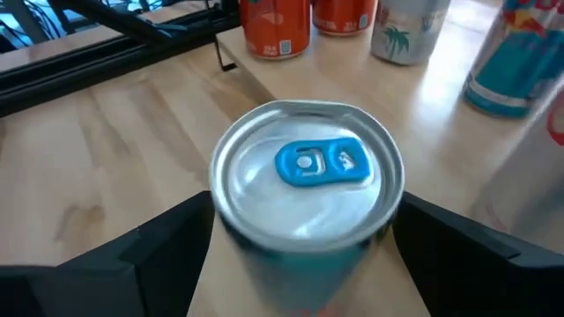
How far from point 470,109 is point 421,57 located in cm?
6.6

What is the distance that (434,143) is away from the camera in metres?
0.195

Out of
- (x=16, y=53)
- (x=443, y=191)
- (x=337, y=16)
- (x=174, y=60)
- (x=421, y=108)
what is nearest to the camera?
(x=443, y=191)

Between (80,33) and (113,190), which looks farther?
(80,33)

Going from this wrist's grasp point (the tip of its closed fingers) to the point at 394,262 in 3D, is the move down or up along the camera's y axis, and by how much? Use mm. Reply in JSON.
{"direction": "down", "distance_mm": 50}

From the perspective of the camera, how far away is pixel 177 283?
0.252ft

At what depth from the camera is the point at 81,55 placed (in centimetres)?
37.9

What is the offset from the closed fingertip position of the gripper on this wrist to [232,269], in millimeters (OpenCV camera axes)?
(-43, 56, 86)

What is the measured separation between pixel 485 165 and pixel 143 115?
314 millimetres

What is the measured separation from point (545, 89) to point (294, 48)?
0.613 feet

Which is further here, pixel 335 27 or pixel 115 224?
pixel 335 27

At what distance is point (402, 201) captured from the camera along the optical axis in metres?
0.095

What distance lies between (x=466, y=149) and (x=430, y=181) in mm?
42

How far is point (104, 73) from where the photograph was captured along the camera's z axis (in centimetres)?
36.0

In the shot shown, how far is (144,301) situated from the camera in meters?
0.062

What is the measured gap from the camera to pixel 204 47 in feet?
1.337

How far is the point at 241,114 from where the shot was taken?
11.86 inches

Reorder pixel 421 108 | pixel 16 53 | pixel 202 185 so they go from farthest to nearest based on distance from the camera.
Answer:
1. pixel 16 53
2. pixel 202 185
3. pixel 421 108

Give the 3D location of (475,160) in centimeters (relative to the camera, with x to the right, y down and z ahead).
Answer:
(12.7, 0.1, 18.6)

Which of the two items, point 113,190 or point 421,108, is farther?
point 113,190

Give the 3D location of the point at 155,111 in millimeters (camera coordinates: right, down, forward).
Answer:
(-138, -52, 316)

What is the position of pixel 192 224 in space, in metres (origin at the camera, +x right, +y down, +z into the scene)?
(-0.026, 0.019, 0.085)

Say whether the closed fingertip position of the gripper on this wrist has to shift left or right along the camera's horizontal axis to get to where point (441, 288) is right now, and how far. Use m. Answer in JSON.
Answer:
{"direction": "right", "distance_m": 0.033}

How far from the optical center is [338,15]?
280mm

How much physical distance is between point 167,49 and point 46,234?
0.266 metres

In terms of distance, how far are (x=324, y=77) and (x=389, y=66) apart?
6.1 cm

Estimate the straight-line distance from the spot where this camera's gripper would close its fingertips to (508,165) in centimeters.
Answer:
9.4
